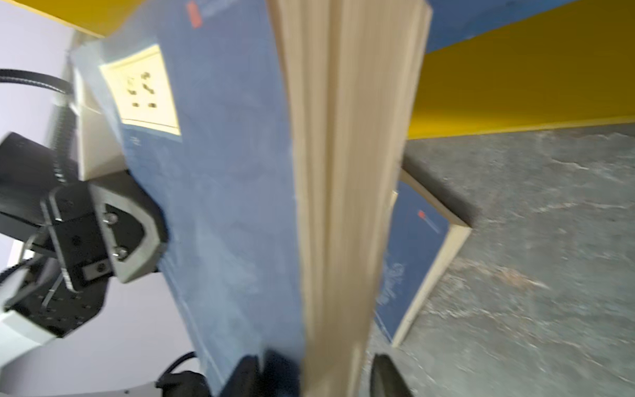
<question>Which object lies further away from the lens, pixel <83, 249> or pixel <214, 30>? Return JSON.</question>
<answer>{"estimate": "pixel <83, 249>"}</answer>
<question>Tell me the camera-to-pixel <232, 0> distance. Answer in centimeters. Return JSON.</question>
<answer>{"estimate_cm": 6.8}</answer>
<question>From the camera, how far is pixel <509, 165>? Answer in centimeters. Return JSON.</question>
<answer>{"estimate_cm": 28.3}</answer>
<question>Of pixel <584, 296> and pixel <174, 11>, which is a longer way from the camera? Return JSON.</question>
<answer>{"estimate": "pixel <584, 296>"}</answer>
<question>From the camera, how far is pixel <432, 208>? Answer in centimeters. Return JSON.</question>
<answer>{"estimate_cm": 31.2}</answer>
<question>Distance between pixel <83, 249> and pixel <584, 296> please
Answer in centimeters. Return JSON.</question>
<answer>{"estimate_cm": 32.1}</answer>
